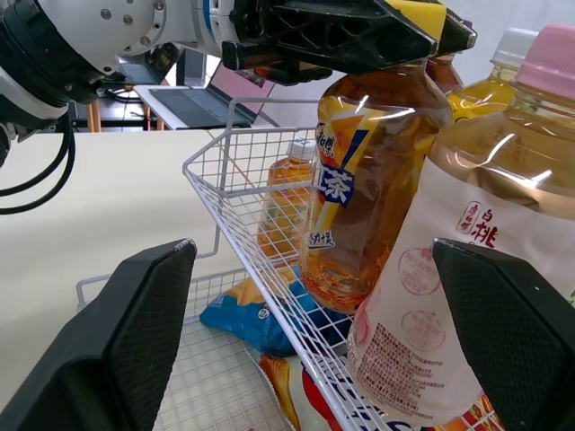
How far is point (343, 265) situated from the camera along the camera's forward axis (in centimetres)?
19.8

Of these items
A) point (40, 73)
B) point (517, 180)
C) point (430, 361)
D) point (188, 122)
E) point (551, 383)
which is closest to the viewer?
point (551, 383)

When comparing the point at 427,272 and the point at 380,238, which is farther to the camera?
the point at 380,238

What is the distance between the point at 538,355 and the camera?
0.063 m

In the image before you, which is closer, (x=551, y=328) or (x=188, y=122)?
(x=551, y=328)

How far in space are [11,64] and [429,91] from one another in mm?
240

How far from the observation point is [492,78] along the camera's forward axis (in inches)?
7.47

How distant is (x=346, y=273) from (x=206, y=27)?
0.171m

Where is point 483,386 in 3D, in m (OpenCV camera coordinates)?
(0.045, 0.038, 0.080)

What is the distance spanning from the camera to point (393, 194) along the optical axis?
0.168 metres

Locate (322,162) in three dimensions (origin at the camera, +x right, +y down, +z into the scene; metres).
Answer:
(0.017, -0.029, 0.173)

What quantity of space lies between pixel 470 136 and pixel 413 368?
9.9cm

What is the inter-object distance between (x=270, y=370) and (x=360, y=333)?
11.9 cm

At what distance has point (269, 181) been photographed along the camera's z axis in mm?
383

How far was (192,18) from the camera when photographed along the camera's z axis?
220 mm

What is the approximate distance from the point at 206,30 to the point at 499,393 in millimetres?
231

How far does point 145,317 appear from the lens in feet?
0.220

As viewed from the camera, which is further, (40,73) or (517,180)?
(40,73)

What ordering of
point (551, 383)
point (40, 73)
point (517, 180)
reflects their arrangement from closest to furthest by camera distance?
1. point (551, 383)
2. point (517, 180)
3. point (40, 73)

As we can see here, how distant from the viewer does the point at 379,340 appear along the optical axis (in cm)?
16.0

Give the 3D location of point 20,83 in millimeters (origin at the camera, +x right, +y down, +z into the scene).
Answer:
(-167, -86, 215)

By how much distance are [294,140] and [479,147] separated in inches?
10.91

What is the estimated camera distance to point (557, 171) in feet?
0.348
